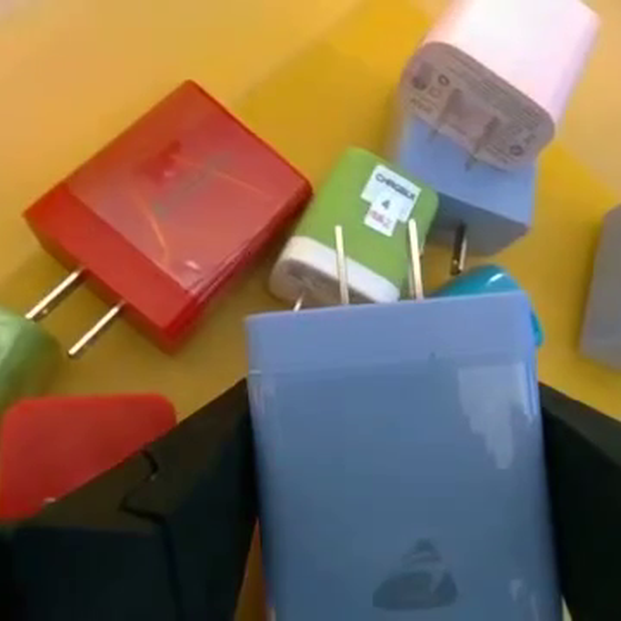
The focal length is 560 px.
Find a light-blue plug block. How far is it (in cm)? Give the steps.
Location: (407, 526)
Endpoints: (259, 480), (544, 455)
Size in the image = sqrt((544 - 259)^2 + (480 - 455)^2) = 286 px
Real size: about 4.2 cm
Distance = focal length * real size / size in the image = 560 * 4.2 / 286 = 8.2 cm
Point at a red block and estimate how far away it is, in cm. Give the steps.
Location: (175, 206)
Endpoints: (104, 148), (238, 270)
Size in the image = sqrt((238 - 104)^2 + (270 - 148)^2) = 181 px
Real size: about 4.4 cm
Distance = focal length * real size / size in the image = 560 * 4.4 / 181 = 13.6 cm
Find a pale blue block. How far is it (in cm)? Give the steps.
Location: (485, 192)
Endpoints: (404, 170), (530, 221)
Size in the image = sqrt((530 - 404)^2 + (221 - 170)^2) = 136 px
Real size: about 3.9 cm
Distance = focal length * real size / size in the image = 560 * 3.9 / 136 = 16.1 cm
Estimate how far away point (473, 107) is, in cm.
14.9
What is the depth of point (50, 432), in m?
0.10
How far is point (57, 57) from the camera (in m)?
0.17
